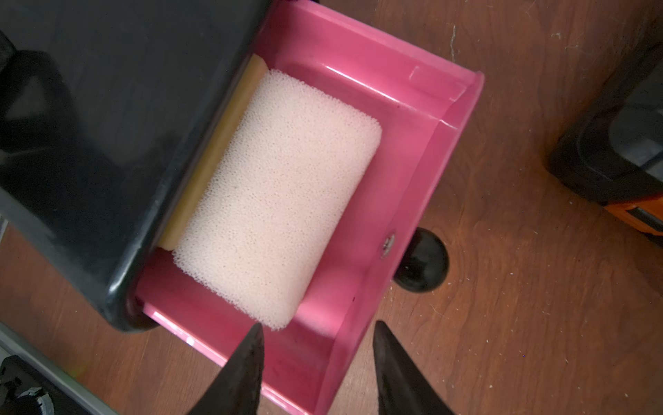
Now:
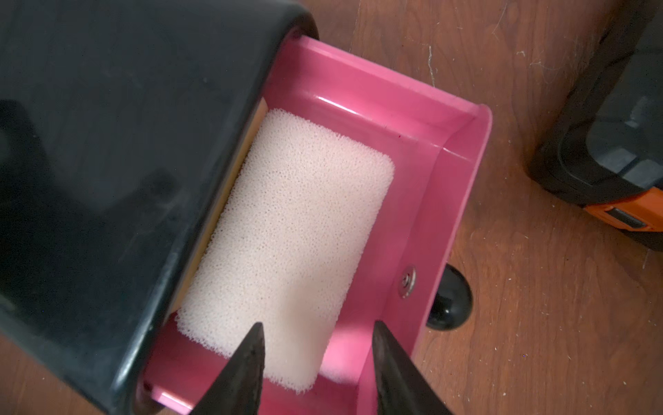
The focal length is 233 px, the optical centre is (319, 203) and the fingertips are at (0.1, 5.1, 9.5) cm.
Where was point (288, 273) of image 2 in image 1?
[272, 223]
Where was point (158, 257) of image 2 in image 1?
[150, 189]
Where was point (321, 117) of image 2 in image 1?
[319, 81]
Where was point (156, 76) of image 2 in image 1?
[162, 31]
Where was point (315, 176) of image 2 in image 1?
[305, 136]
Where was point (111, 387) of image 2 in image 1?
[106, 292]
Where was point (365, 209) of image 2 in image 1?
[349, 169]
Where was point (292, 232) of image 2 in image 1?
[279, 186]
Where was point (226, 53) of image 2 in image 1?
[223, 10]
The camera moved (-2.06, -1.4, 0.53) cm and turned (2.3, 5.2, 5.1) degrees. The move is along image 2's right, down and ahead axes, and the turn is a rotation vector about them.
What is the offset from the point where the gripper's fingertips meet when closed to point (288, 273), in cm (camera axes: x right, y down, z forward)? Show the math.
Same point in image 1: (272, 223)
Lens distortion: small
Corrected for the turn = (272, 223) rotated by (-2.3, -5.2, -5.1) degrees = (252, 238)
Disparity in x = 252 − 288 = -36 px
Pixels from centre = 252 − 319 = -67 px
Depth = (focal length × move right − pixels from centre × move ahead) ÷ disparity = (233 × (-2.06) − (-67) × 0.53) ÷ (-36) = (-479.98 − (-35.51)) ÷ (-36) = -444.47 ÷ (-36) = 12.3 cm
Right of the camera ≈ -1.7 cm
Down from the camera ≈ 3.4 cm
From the fingertips = (right, down, depth) − fingertips = (-1.7, 3.4, 12.3) − (0.1, 5.1, 9.5) = (-1.8, -1.7, 2.8) cm
Is that point where the fingertips would close? no
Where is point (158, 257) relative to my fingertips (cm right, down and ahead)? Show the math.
Same point in image 1: (150, 189)
Lens distortion: small
Corrected for the turn = (150, 189) rotated by (-2.3, -5.2, -5.1) degrees = (115, 215)
Disparity in x = 115 − 158 = -43 px
Pixels from centre = 115 − 319 = -204 px
Depth = (focal length × move right − pixels from centre × move ahead) ÷ disparity = (233 × (-2.06) − (-204) × 0.53) ÷ (-43) = (-479.98 − (-108.12)) ÷ (-43) = -371.86 ÷ (-43) = 8.6 cm
Right of the camera = (x − centre x) × depth ÷ focal length = (158 − 319) × 8.6 ÷ 233 = -5.9 cm
Down from the camera = (y − centre y) × depth ÷ focal length = (257 − 203) × 8.6 ÷ 233 = 2.0 cm
From the fingertips = (right, down, depth) − fingertips = (-5.9, 2.0, 8.6) − (0.1, 5.1, 9.5) = (-6.0, -3.1, -0.9) cm
Is that point where the fingertips would close? no
